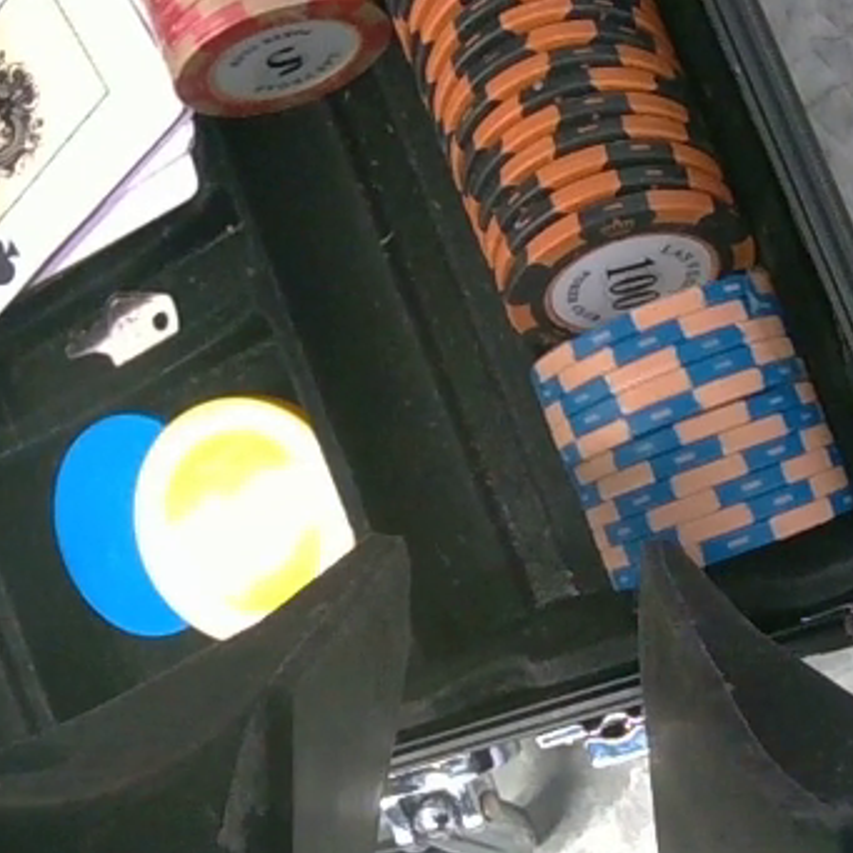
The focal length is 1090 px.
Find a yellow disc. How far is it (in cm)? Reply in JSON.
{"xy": [241, 519], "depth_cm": 21.4}
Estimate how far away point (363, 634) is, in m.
0.117
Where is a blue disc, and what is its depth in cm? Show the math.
Position in the image: (93, 481)
Endpoints: (101, 422), (127, 630)
Span in pixels = sqrt((127 - 101)^2 + (630 - 422)^2) = 210 px
True span: about 4.7 cm
Distance from the camera = focal length * true span / span in pixels = 1090 * 4.7 / 210 = 24.4 cm
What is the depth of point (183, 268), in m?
0.232
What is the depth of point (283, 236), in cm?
20.7
